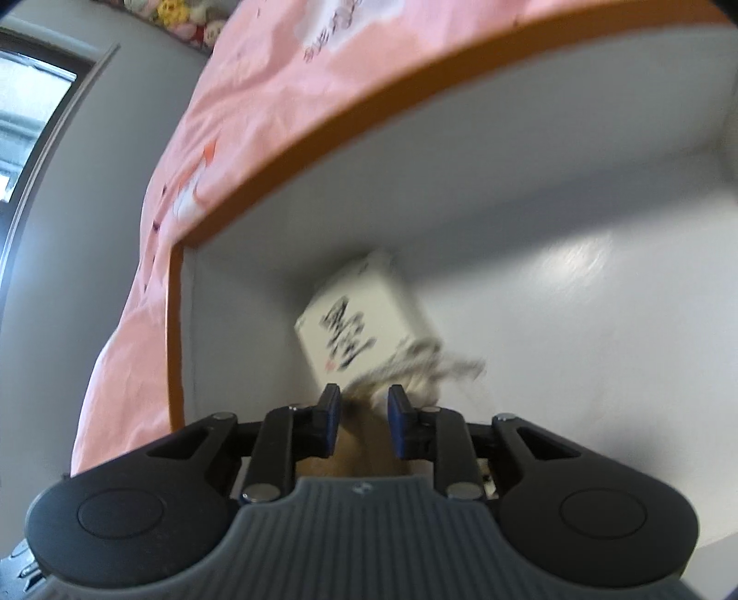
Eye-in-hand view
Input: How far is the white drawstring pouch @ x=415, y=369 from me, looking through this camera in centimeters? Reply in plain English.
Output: The camera sees the white drawstring pouch @ x=415, y=369 at a depth of 17.5 centimetres.
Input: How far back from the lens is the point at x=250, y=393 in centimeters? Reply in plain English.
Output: The distance between the lens and the point at x=250, y=393 is 18.6 centimetres.
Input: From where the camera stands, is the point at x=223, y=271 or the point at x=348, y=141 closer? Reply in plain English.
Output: Between the point at x=223, y=271 and the point at x=348, y=141, the one that comes first in depth is the point at x=348, y=141.
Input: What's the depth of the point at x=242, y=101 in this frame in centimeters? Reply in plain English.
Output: The depth of the point at x=242, y=101 is 37.4 centimetres.
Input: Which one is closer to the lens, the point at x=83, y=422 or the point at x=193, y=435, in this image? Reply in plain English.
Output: Looking at the point at x=83, y=422 and the point at x=193, y=435, the camera sits closer to the point at x=193, y=435.
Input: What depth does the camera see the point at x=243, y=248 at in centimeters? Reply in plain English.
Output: The point at x=243, y=248 appears at a camera distance of 18.0 centimetres.
